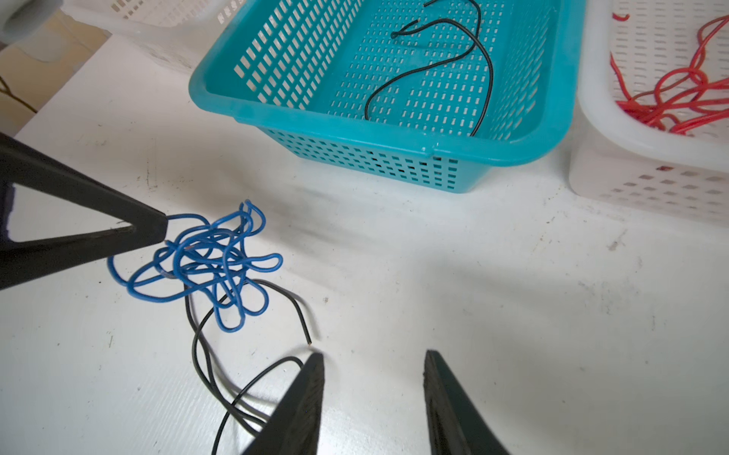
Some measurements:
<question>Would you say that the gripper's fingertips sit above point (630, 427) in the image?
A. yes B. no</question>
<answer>A</answer>
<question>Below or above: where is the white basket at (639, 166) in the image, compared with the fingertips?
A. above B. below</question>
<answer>A</answer>
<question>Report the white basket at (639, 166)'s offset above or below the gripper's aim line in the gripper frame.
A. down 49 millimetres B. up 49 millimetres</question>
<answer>B</answer>
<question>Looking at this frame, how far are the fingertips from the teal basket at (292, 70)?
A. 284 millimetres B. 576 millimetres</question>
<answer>A</answer>
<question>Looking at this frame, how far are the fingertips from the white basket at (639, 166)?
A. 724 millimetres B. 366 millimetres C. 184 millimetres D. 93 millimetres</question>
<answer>C</answer>
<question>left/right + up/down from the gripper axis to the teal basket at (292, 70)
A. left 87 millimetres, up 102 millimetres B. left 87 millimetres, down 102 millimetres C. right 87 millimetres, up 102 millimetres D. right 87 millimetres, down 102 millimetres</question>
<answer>A</answer>
